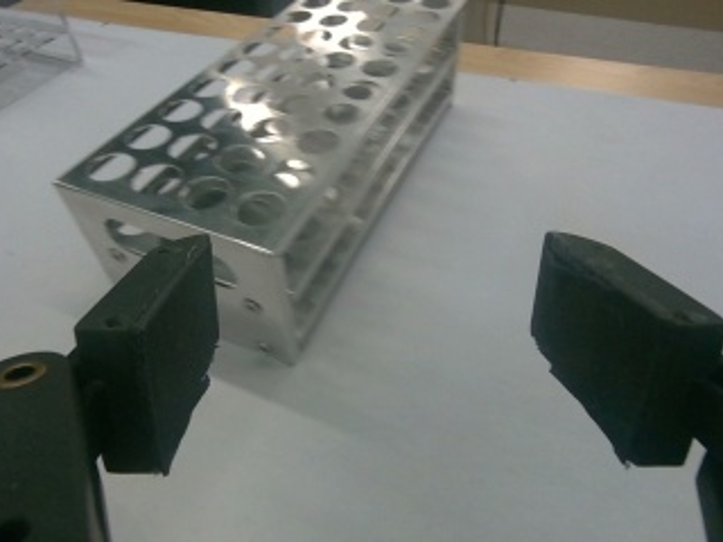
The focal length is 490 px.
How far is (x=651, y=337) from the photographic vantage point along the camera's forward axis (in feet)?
0.240

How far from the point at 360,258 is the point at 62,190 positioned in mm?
142

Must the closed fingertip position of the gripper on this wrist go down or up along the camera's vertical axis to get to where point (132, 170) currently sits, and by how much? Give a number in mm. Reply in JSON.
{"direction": "up", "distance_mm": 47}

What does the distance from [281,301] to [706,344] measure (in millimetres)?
139

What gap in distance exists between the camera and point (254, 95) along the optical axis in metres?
0.230

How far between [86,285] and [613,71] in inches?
17.70

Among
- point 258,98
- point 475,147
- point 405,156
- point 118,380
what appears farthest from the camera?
point 475,147

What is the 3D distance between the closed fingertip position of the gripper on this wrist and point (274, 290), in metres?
0.078

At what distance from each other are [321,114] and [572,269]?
0.159 m

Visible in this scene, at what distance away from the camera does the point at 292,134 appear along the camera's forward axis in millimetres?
210

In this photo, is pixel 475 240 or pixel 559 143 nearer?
pixel 475 240

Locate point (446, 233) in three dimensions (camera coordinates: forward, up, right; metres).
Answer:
(0.276, 0.021, 0.047)

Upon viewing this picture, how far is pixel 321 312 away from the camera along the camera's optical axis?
23.6cm

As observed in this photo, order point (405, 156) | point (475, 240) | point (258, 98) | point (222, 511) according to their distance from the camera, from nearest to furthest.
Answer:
point (222, 511) → point (258, 98) → point (475, 240) → point (405, 156)

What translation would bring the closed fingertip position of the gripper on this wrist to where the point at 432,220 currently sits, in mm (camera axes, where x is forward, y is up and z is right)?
(171, 36, 36)

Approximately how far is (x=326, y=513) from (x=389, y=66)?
209 millimetres

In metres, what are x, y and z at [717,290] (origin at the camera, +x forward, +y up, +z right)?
(0.246, -0.009, 0.174)

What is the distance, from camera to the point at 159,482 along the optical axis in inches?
7.26

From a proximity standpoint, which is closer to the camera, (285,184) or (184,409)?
(184,409)

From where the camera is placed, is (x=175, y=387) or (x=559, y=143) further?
(x=559, y=143)

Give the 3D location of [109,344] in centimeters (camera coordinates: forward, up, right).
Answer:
(6.7, -1.0, -3.5)

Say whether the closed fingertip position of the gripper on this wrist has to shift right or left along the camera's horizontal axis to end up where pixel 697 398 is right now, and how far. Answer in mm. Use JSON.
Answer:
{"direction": "right", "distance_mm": 45}

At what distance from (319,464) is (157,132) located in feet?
0.516

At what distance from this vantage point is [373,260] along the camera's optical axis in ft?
0.859

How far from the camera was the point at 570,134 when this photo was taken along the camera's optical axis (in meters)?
0.340

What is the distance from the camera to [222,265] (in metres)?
0.184

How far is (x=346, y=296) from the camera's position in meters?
0.245
